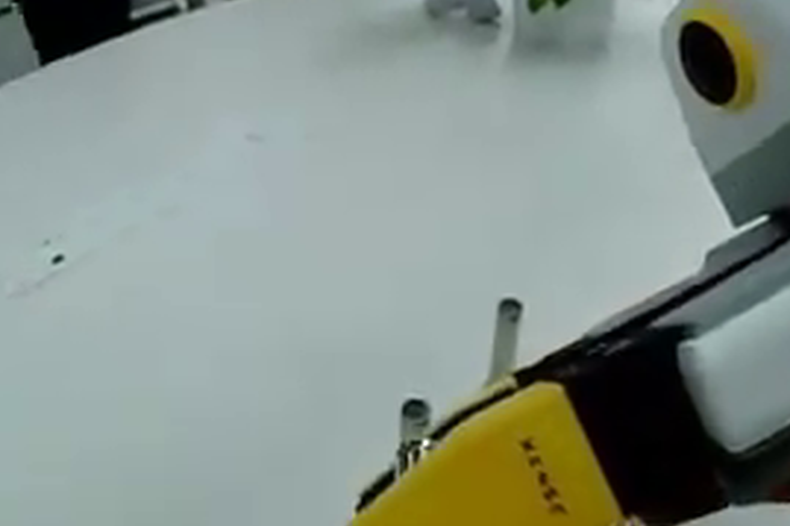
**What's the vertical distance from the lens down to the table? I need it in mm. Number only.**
230

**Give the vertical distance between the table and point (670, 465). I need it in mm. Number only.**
149

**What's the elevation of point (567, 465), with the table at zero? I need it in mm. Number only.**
147

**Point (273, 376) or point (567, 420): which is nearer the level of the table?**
point (273, 376)

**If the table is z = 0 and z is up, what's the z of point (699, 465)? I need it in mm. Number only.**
149

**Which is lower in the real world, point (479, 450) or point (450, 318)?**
point (450, 318)

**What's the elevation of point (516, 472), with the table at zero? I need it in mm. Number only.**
144

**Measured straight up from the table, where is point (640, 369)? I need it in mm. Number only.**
160

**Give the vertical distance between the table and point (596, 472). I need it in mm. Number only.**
147

